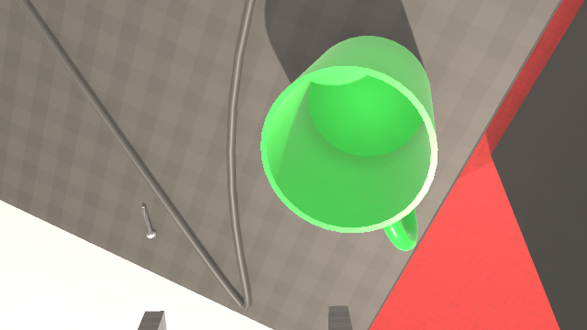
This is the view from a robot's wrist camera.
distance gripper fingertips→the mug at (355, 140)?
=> 25.2 cm.
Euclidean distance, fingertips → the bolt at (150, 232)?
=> 32.7 cm.
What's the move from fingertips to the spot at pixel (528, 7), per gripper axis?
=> 15.8 cm to the right, 6.2 cm up, 22.0 cm forward.
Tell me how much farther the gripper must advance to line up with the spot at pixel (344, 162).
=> 22.5 cm.
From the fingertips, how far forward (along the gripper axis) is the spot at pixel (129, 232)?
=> 29.5 cm.
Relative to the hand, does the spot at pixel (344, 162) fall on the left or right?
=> Right.
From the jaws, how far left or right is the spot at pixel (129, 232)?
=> 12.4 cm to the left.
